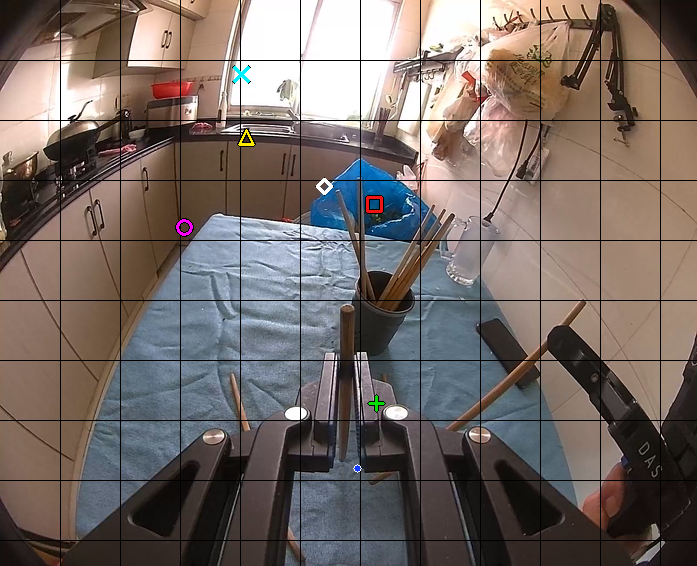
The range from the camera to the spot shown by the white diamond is 1471 millimetres.
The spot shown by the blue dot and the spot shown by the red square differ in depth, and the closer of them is the spot shown by the blue dot.
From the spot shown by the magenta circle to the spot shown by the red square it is 1354 millimetres.
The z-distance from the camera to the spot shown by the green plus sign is 86 millimetres.
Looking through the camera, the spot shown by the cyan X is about 1403 millimetres away.
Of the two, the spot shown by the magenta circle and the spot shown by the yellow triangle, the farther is the spot shown by the magenta circle.
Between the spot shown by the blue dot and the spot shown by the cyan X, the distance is 2310 millimetres.
